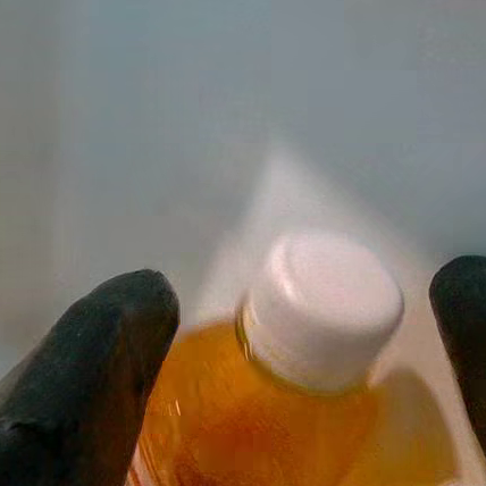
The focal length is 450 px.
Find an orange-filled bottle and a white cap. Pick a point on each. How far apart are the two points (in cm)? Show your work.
Orange-filled bottle: at (249, 474), depth ~ 8.6 cm
White cap: at (323, 309), depth ~ 8.1 cm
Difference across the image ~ 3.5 cm
Depth difference = 8.6 - 8.1 = 0.5 cm
Distance = sqrt(difference across the image**2 + depth difference**2) = sqrt(3.5**2 + 0.5**2) = 3.5 cm
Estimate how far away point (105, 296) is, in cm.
7.5
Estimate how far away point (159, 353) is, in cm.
8.3
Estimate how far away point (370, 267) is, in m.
0.092
